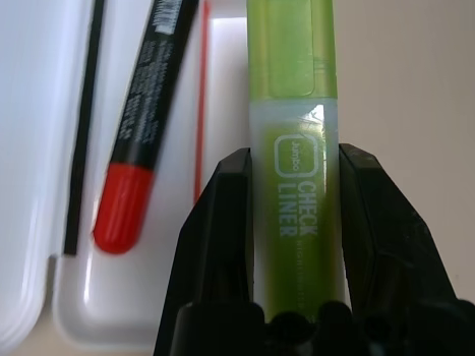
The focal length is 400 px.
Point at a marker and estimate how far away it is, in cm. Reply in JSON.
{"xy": [147, 150], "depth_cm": 15.1}
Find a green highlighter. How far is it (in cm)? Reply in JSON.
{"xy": [291, 74], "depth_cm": 11.1}
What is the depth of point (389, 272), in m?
0.078
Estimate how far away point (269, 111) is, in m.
0.110
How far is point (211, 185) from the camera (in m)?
0.099
